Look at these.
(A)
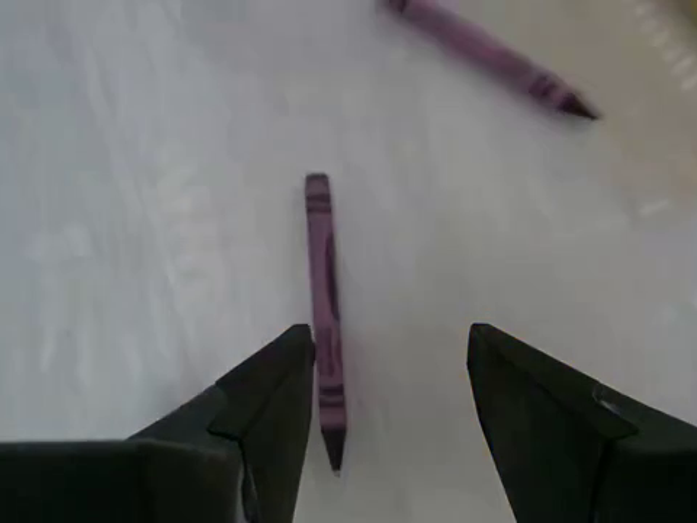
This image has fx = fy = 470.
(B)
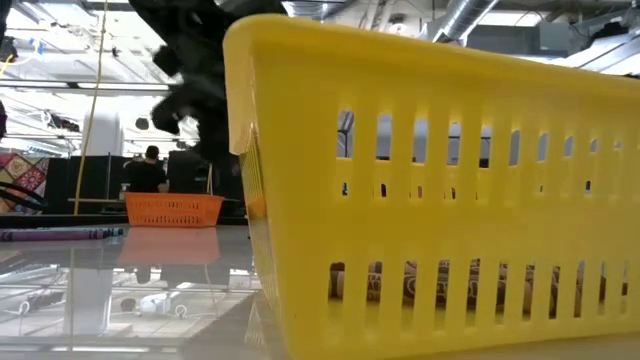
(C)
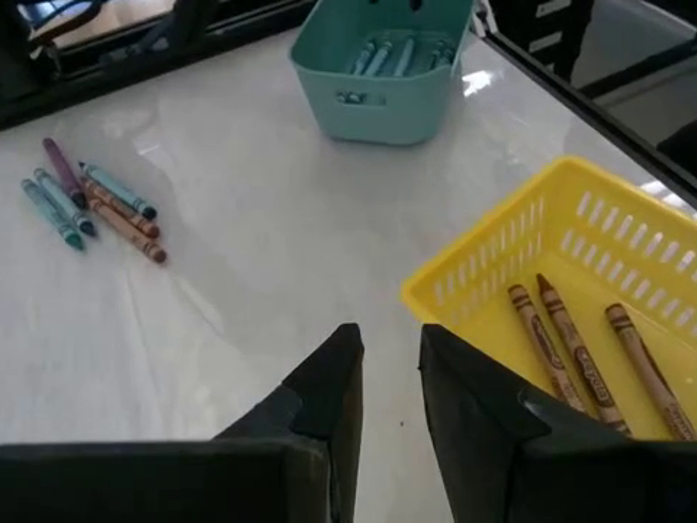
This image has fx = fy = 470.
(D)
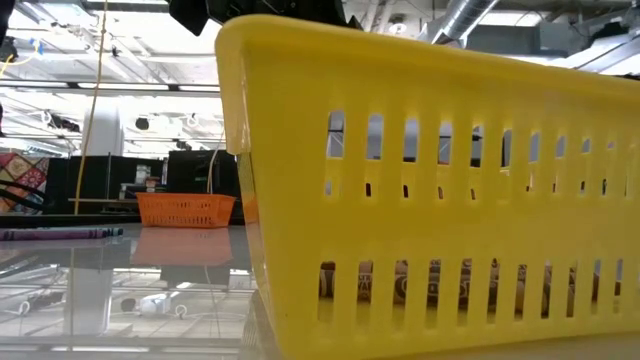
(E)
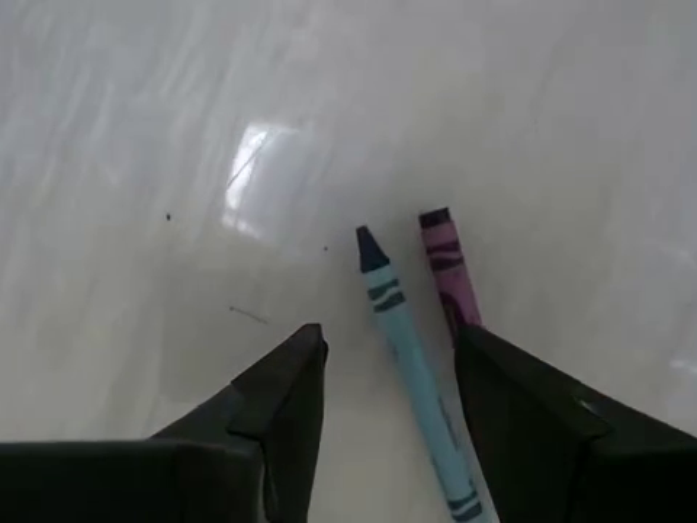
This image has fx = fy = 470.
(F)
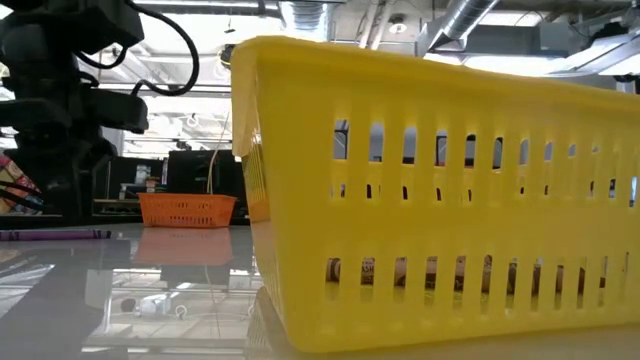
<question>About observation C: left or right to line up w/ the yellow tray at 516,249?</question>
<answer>right</answer>
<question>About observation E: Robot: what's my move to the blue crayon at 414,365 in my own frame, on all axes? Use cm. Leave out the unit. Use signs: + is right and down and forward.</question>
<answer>0.7, 0.8, 0.5</answer>
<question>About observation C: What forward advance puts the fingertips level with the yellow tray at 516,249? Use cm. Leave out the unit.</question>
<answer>12.7</answer>
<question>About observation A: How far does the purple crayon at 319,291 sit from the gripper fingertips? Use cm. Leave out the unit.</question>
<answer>4.1</answer>
